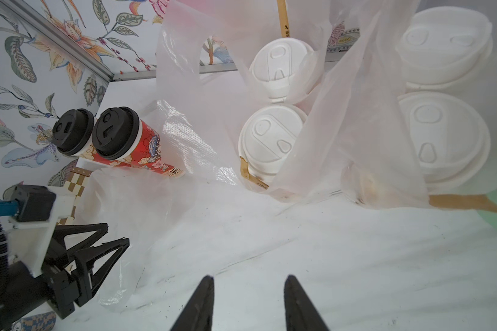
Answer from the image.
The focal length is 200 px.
finger-to-black lid at pixel [73, 126] gap (cm): 43.6
